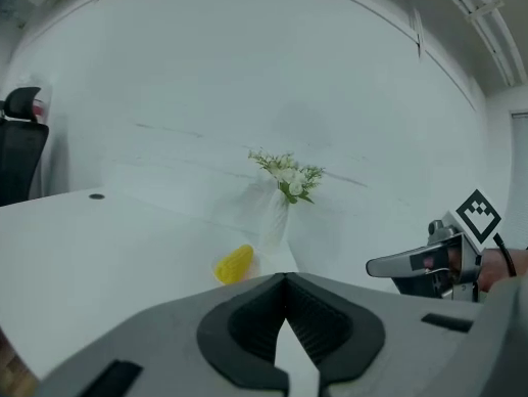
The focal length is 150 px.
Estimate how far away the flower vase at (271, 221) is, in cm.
48.0
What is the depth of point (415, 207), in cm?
72.3
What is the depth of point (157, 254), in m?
0.30
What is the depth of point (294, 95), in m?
0.54
